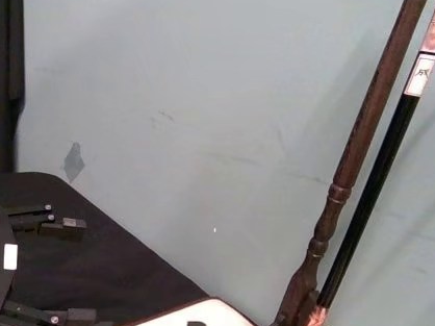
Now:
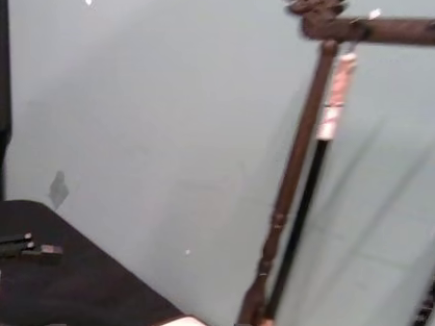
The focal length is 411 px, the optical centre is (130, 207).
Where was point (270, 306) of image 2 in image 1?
[324, 291]
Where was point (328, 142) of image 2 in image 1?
[417, 98]
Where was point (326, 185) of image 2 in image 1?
hidden
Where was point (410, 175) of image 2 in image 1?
out of view
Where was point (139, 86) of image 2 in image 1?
[167, 49]
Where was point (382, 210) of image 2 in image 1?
out of view
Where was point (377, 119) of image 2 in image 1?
out of view
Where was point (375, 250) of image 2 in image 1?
out of view
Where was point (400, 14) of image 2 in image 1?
out of view
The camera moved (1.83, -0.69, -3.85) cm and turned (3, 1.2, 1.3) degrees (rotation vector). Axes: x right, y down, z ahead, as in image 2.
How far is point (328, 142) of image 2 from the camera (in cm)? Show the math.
Match in image 1: (417, 98)
Lens distortion: small
With the camera's turn undone = (417, 98) rotated by (-3, -1.2, -1.3) degrees = (399, 116)
Shift in x = 399 − 328 = 71 px
Pixels from centre = 399 − 130 = 269 px
Depth = (focal length × move right − pixels from centre × move ahead) ÷ shift = (411 × 1.83 − 269 × (-3.85)) ÷ 71 = (752.13 − (-1035.65)) ÷ 71 = 1787.78 ÷ 71 = 25.2 cm
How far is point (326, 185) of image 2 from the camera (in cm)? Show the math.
Match in image 1: hidden, so can't triangulate
Estimated depth ≈ 37.2 cm
